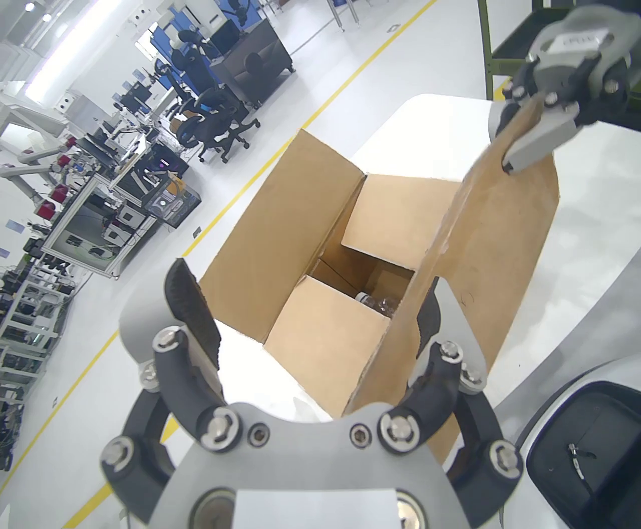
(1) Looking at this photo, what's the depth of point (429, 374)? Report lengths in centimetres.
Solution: Maybe 7.4 cm.
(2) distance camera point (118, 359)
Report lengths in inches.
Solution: It's about 85.8 in away.
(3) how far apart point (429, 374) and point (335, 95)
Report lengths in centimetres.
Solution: roughly 272.4 cm
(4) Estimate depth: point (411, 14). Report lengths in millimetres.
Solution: That's 2243 mm.
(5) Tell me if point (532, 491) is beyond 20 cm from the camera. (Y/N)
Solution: Y
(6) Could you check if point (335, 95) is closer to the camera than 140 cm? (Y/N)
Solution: N
